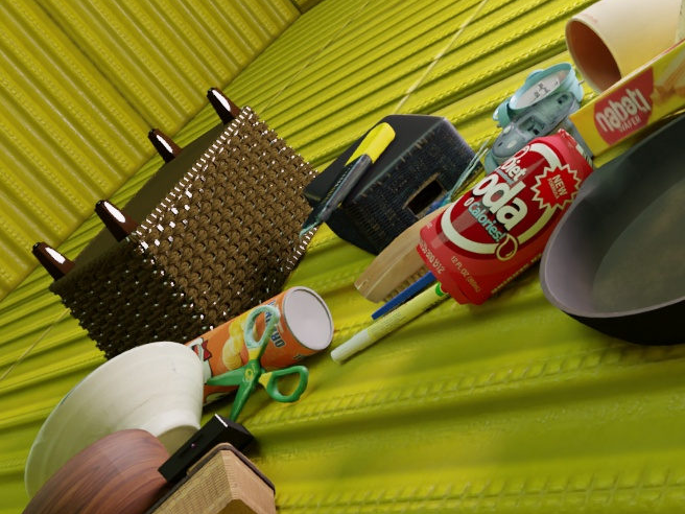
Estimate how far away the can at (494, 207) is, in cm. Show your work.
Edges: (435, 277), (589, 156)
Real span across the line of sight ≈ 14.9 cm
Span in pixels = √((589 - 435)² + (277 - 156)²) = 196 px
Focal length ≈ 960 px
Depth = focal length · real span / span in pixels = 960 · 14.9 / 196 = 73.0 cm
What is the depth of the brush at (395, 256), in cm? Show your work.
Edges: (360, 293), (446, 207)
Real span across the line of sight ≈ 10.7 cm
Span in pixels = √((446 - 360)² + (293 - 207)²) = 122 px
Depth = focal length · real span / span in pixels = 960 · 10.7 / 122 = 84.2 cm
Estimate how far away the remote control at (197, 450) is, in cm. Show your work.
Edges: (169, 483), (238, 423)
Real span across the line of sight ≈ 7.0 cm
Span in pixels = √((238 - 169)² + (483 - 423)²) = 91 px
Depth = focal length · real span / span in pixels = 960 · 7.0 / 91 = 73.8 cm
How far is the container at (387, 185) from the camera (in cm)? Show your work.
Edges: (302, 228), (436, 116)
Real span across the line of sight ≈ 18.8 cm
Span in pixels = √((436 - 302)² + (228 - 116)²) = 175 px
Depth = focal length · real span / span in pixels = 960 · 18.8 / 175 = 103.1 cm
